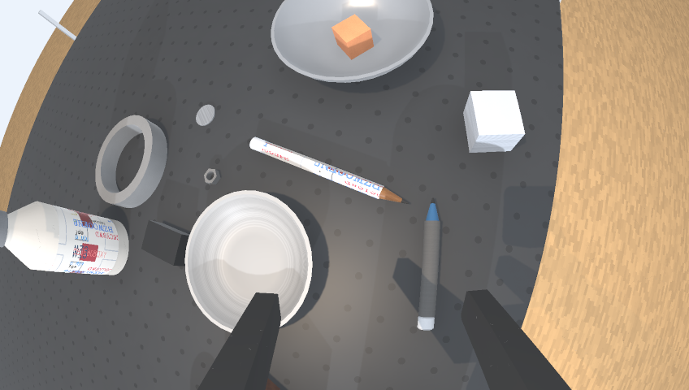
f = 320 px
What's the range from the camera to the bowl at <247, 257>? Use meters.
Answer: about 0.243 m
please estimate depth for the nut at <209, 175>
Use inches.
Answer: about 10.5 in
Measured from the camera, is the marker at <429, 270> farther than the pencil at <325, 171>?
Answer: nope
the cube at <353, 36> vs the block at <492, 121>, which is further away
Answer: the cube
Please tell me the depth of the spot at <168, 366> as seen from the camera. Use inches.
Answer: about 9.4 in
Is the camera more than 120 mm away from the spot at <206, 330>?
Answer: yep
